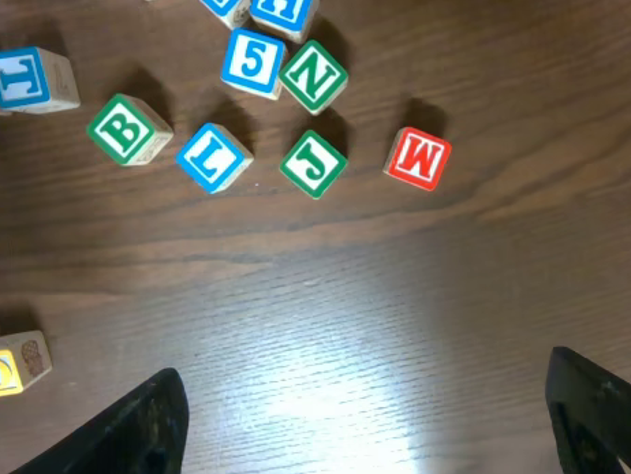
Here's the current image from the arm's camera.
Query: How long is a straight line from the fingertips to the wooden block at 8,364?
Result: 28.4 cm.
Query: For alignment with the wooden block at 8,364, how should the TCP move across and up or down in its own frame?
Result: 21.6 cm left / 11.8 cm down.
